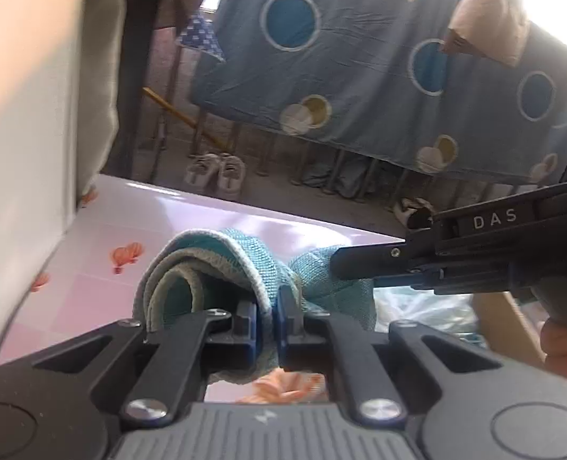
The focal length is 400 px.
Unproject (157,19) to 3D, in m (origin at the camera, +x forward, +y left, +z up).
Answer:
(0.756, 0.278, 0.465)

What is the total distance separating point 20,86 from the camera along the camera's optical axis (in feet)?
0.891

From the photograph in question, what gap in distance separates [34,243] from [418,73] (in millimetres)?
1426

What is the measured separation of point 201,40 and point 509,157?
1417 mm

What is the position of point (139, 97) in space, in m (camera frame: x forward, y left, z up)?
(0.836, 0.333, 0.305)

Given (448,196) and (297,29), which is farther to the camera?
(448,196)

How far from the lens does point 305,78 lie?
4.632 feet

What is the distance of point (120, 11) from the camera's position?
0.417m

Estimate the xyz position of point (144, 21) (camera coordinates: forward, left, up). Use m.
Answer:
(0.689, 0.281, 0.420)

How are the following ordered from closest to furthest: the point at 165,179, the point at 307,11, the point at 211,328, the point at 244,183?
the point at 211,328
the point at 307,11
the point at 165,179
the point at 244,183

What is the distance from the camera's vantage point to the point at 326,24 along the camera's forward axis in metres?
1.295

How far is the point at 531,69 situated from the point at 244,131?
1274mm

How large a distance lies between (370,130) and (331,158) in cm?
22.3

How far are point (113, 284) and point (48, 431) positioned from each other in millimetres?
429

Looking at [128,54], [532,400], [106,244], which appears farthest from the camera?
[128,54]

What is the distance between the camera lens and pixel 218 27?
1.286 metres

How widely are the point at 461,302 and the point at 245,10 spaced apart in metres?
1.257

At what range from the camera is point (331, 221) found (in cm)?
154.0

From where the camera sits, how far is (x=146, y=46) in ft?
2.486

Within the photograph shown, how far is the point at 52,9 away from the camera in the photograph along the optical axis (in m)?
0.273

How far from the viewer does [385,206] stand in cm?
175.5

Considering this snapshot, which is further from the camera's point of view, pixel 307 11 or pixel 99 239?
pixel 307 11

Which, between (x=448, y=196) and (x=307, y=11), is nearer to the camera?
(x=307, y=11)
